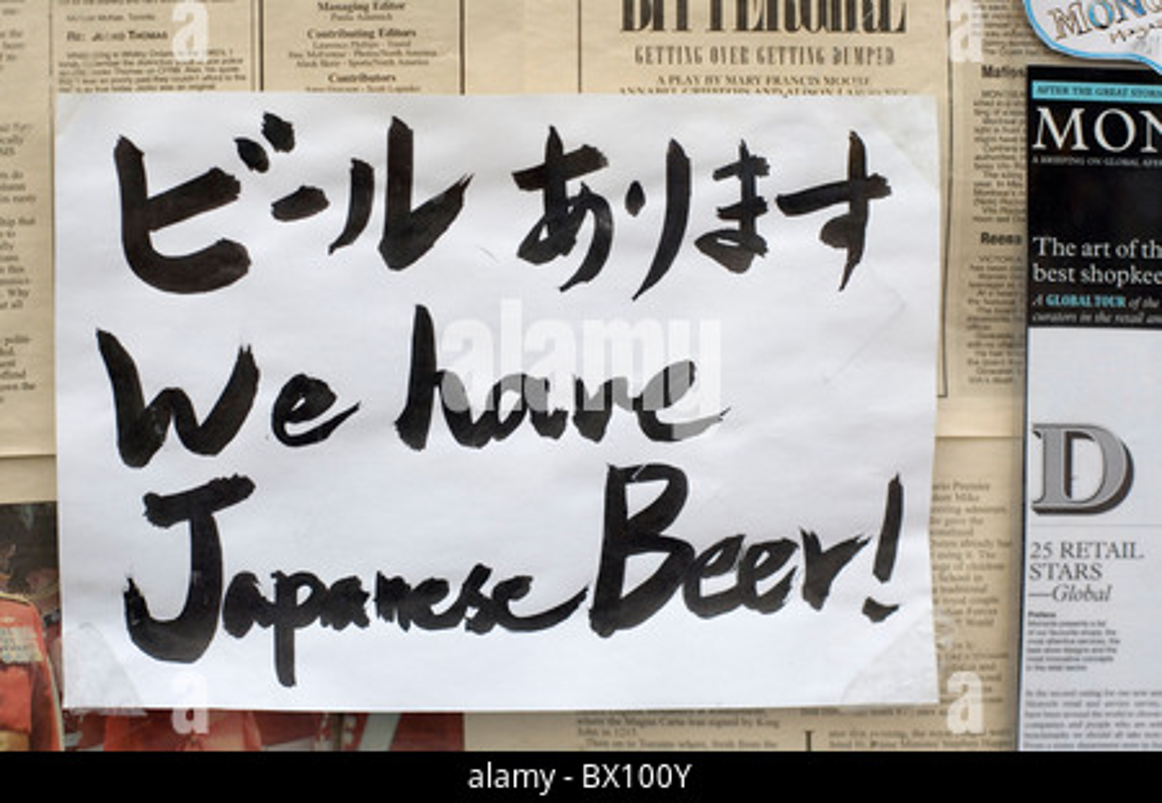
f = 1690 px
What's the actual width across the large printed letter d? about 1.3 inches
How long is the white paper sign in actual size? about 11.4 inches
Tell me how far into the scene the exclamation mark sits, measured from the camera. about 22.4 inches
